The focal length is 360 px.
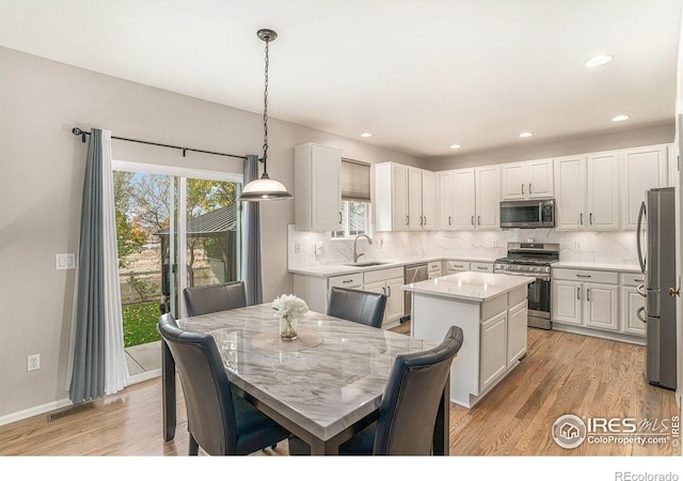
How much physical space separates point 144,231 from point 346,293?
78.7 inches

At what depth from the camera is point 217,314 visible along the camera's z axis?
252cm

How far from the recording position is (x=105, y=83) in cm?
288

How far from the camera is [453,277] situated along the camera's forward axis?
3.60 meters

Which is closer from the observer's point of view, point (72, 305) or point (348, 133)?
point (72, 305)

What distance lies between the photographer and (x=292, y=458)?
1.24 m

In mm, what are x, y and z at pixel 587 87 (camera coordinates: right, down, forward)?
(2221, -1383, 3211)

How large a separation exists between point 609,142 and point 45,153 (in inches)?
243

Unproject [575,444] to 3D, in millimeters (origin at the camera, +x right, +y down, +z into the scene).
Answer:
(1520, 1319, 2307)

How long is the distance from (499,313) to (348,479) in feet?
7.45

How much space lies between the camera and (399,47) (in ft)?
8.21

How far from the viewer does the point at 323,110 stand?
385 cm

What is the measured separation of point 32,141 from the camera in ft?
8.40

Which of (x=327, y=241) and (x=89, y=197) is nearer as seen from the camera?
(x=89, y=197)

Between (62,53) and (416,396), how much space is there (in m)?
3.22

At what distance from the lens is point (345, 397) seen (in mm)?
1321

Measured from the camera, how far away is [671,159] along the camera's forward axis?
3.88 metres

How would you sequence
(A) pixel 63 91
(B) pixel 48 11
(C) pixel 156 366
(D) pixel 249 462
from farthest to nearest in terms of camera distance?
(C) pixel 156 366 → (A) pixel 63 91 → (B) pixel 48 11 → (D) pixel 249 462

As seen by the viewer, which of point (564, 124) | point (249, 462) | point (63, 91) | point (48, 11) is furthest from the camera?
point (564, 124)

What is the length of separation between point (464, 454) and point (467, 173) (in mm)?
4497

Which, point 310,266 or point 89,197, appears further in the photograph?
point 310,266

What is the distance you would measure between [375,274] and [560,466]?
10.8 feet

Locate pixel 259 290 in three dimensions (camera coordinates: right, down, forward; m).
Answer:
(-0.86, 0.53, 3.76)
